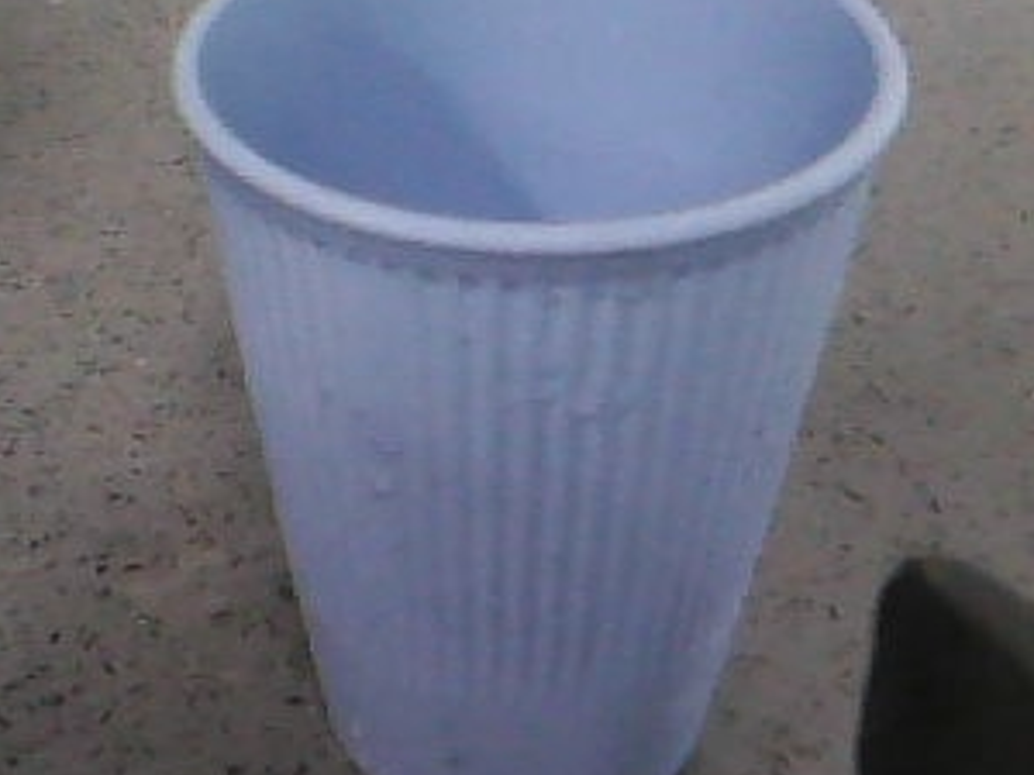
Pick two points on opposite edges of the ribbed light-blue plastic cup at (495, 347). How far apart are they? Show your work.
Actual span ≈ 6.8 cm
Endpoints: (226, 259), (789, 443)
Span in pixels = √((789 − 226)² + (443 − 259)²) = 592 px
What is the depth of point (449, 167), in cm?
24.0
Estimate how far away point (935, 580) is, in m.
0.10
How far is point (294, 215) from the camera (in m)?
0.17
